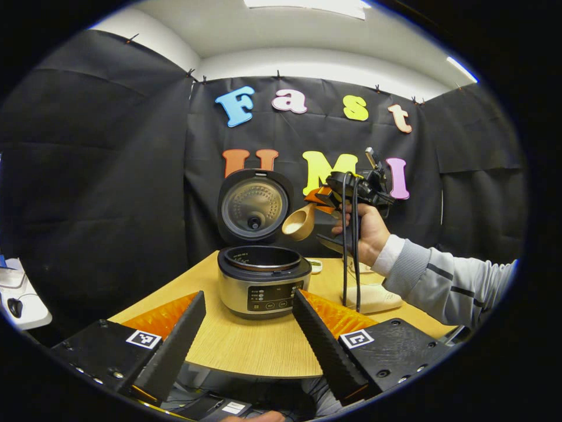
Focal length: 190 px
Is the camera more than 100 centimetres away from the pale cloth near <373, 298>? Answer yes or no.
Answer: no
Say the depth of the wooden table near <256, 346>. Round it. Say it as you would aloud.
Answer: twenty-seven centimetres
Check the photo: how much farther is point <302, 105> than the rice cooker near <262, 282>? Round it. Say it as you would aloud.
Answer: seventy centimetres
